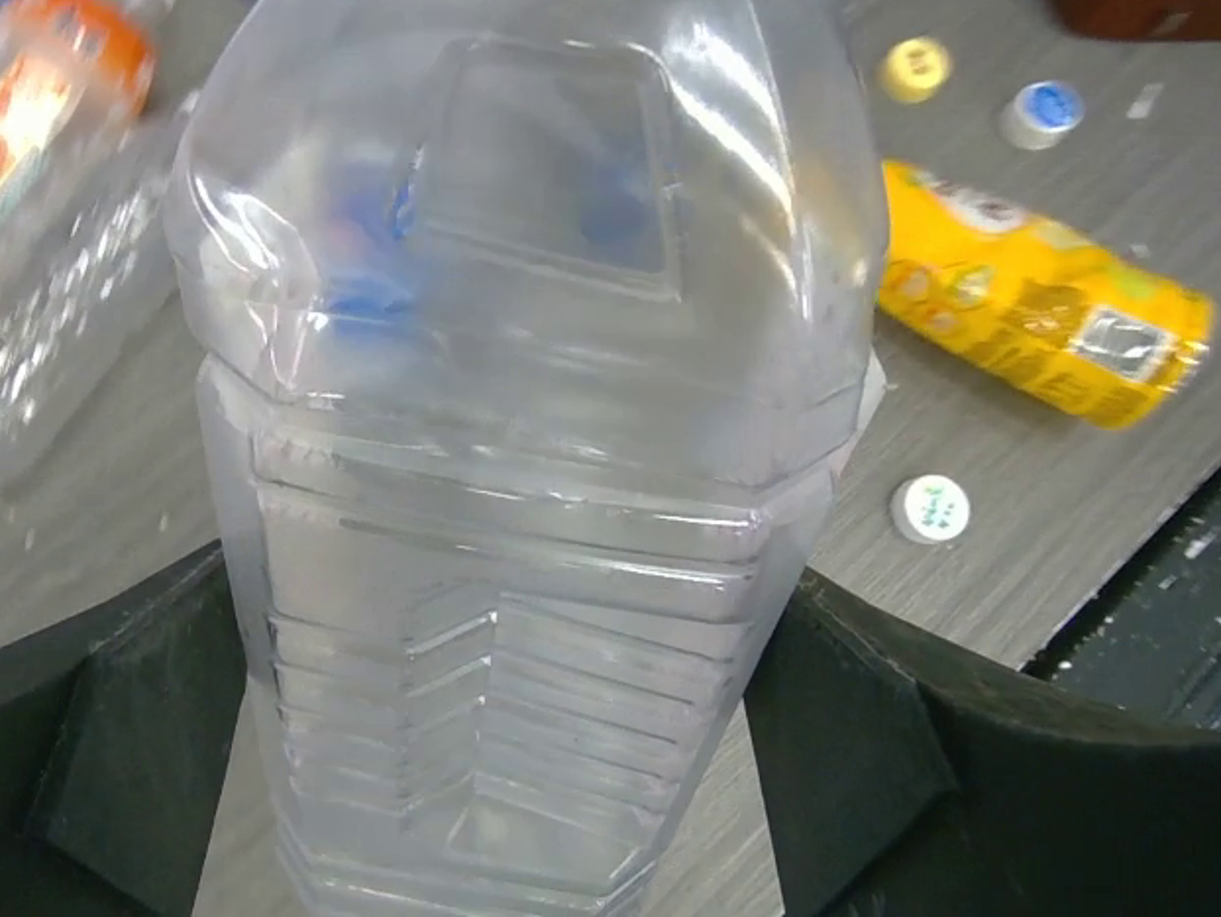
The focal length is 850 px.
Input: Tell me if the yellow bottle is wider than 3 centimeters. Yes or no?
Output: Yes
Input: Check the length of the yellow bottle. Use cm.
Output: The object referred to as the yellow bottle is roughly 13.1 centimeters long.
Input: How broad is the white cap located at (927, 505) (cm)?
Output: The white cap located at (927, 505) is roughly 3.3 centimeters across.
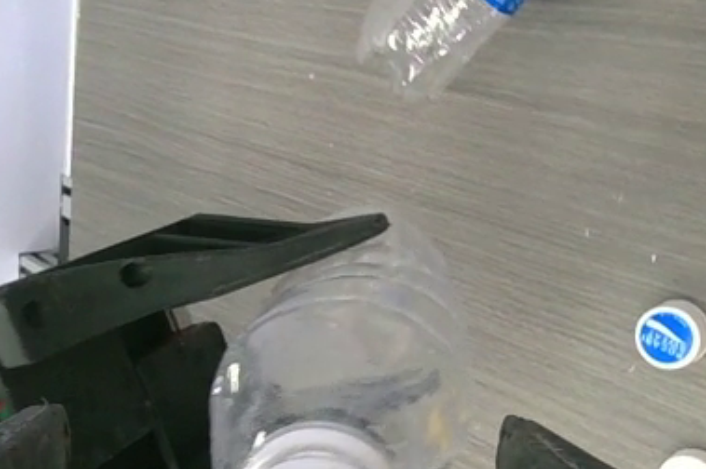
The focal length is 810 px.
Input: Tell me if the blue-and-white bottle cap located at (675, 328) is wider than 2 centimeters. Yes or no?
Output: Yes
